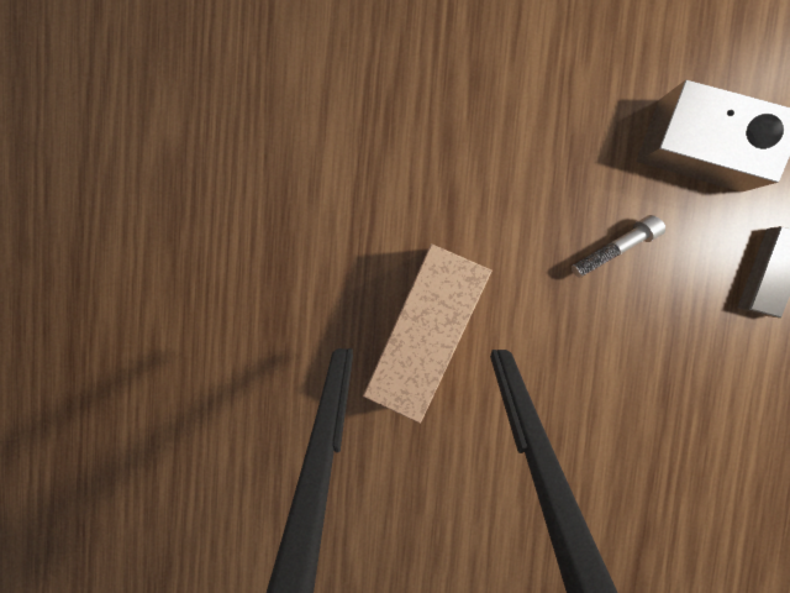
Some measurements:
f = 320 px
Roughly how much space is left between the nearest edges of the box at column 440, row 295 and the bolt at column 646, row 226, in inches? 2.3
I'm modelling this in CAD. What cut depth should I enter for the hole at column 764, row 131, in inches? 0.7
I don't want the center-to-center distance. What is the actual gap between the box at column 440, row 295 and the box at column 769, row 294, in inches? 6.7
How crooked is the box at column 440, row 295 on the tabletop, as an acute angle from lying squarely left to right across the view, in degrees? 66
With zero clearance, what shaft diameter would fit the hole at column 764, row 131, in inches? 0.8
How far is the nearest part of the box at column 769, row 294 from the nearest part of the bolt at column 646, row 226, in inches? 2.6
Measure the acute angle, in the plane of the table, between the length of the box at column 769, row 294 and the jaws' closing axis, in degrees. 74
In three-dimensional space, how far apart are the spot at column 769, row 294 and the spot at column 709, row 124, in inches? 4.5
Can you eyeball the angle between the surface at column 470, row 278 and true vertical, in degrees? 90
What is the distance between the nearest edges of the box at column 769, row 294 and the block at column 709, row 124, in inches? 1.1
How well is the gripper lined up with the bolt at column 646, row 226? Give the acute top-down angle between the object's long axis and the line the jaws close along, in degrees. 32
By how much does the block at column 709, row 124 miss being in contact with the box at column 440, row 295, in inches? 4.9
